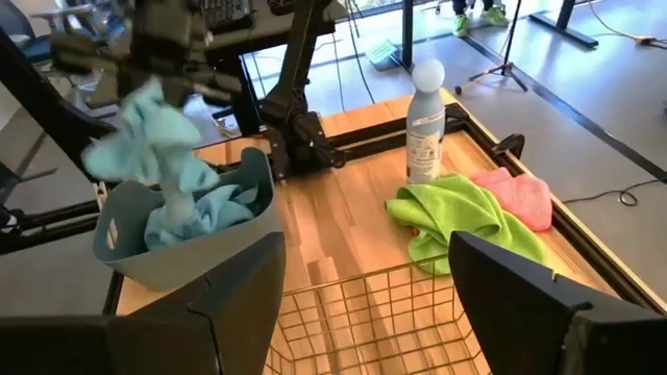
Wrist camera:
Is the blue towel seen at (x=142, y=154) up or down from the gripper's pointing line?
Down.
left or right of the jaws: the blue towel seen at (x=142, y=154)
Left.
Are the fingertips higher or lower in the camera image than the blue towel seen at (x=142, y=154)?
Lower.
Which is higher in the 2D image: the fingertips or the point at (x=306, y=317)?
The fingertips.
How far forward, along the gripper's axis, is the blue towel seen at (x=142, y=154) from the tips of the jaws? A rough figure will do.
27 centimetres.
